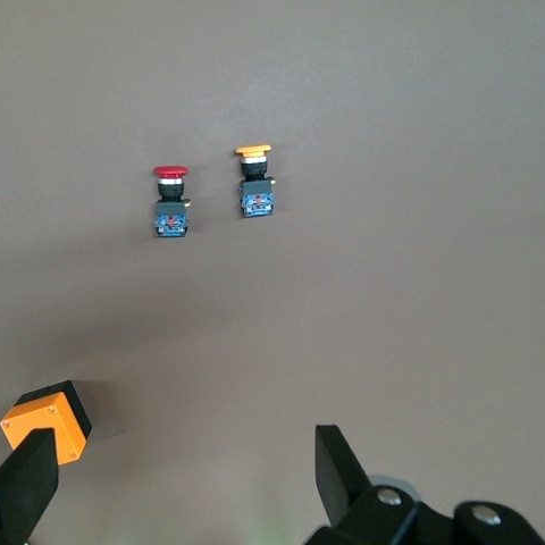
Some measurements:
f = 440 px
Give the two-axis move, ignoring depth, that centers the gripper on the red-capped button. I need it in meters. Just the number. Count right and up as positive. [-0.034, 0.135]
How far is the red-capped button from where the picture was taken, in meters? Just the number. 0.478
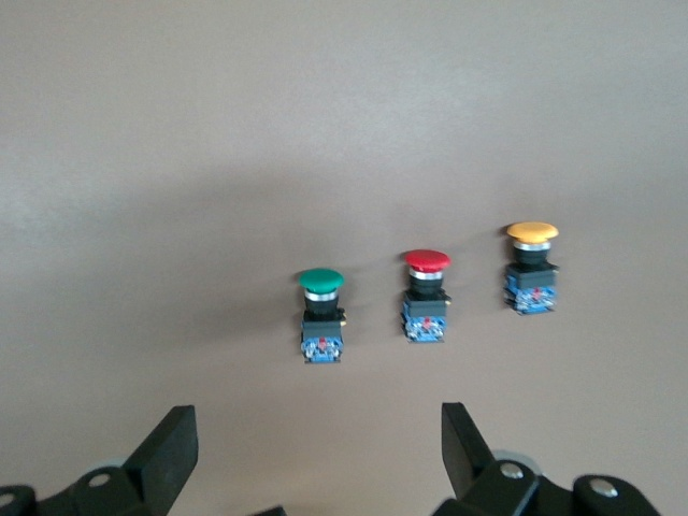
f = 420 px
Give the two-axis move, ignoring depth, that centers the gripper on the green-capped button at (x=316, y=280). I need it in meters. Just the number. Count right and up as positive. [-0.012, 0.021]
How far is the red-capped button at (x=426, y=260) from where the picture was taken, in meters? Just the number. 0.350
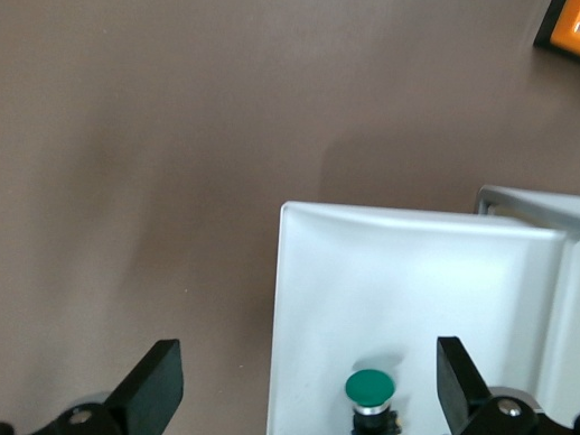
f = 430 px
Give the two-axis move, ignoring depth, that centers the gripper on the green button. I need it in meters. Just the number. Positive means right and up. [0.039, -0.115]
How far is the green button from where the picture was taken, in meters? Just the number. 0.336
